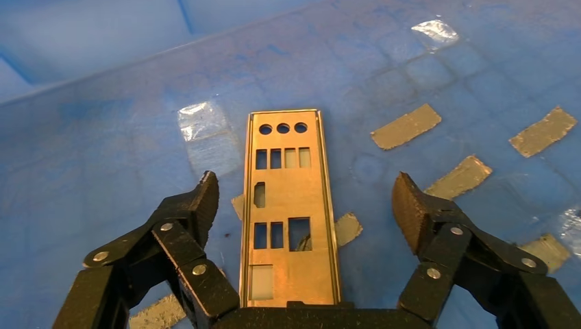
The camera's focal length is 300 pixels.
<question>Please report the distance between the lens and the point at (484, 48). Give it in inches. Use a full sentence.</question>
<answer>Seen from the camera, the point at (484, 48) lies at a depth of 8.7in.</answer>
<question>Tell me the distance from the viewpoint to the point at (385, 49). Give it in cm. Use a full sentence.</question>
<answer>Measured from the camera, the point at (385, 49) is 22.7cm away.</answer>
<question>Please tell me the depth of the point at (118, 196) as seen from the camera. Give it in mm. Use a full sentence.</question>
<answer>The point at (118, 196) appears at a camera distance of 186mm.</answer>
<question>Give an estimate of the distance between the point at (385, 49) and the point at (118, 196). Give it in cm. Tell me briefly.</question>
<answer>Straight-line distance, the point at (385, 49) to the point at (118, 196): 21.5cm.</answer>
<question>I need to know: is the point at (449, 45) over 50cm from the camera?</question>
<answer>no</answer>
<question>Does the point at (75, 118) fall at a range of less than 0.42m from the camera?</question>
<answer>yes</answer>
